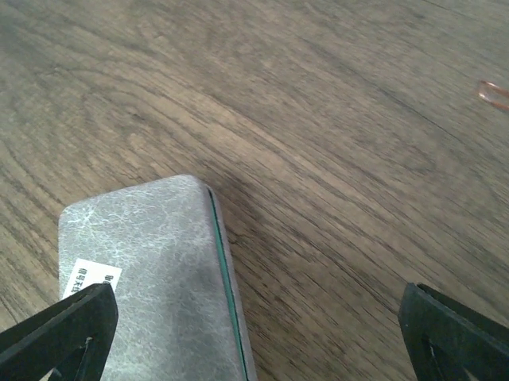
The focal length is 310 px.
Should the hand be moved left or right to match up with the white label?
Left.
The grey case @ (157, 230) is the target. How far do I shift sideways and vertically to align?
Left by 4.1 cm; up by 0.3 cm.
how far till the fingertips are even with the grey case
3.6 cm.
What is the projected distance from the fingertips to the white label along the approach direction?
2.5 cm.
